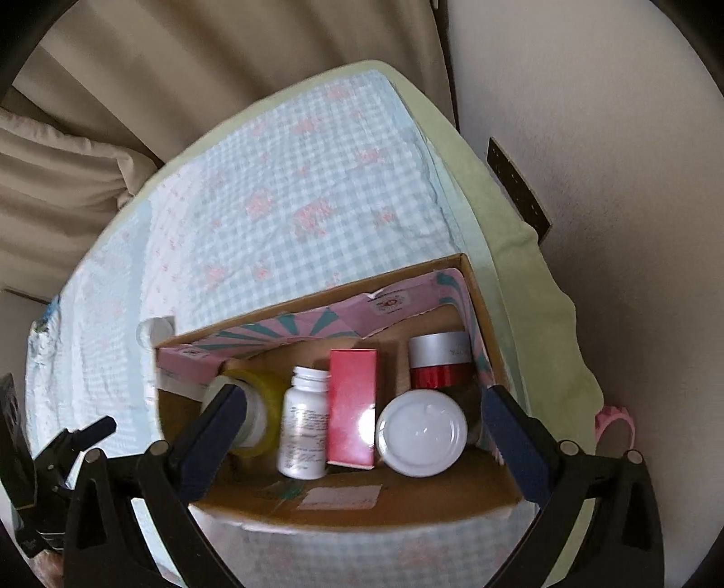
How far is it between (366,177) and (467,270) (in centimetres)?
20.6

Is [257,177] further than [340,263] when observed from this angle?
Yes

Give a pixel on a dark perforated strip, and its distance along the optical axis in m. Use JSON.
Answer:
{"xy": [518, 190], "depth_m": 0.458}

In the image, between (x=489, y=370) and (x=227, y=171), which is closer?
(x=489, y=370)

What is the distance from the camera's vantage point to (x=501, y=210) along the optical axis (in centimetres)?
27.6

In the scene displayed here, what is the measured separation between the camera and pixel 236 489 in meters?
0.219

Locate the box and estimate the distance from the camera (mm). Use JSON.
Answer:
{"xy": [362, 497], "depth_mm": 179}

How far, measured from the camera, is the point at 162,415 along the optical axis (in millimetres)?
211

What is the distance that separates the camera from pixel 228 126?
45.6 centimetres

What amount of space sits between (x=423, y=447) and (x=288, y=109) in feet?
1.741

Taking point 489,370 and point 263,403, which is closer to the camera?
point 489,370

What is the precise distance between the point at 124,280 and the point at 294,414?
1.758 feet

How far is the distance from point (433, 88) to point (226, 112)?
49.5 centimetres

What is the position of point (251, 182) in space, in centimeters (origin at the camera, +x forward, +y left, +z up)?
(36.5, 16.7, 19.1)

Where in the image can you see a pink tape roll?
(614, 415)

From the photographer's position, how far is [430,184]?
279mm

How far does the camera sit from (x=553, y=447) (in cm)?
6.0

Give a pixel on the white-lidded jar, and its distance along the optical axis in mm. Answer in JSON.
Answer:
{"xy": [420, 432], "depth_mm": 184}

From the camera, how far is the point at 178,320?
1.150 ft

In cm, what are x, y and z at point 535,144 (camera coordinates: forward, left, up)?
(32.9, -28.4, 26.8)

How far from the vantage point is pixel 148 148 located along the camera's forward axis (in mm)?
479
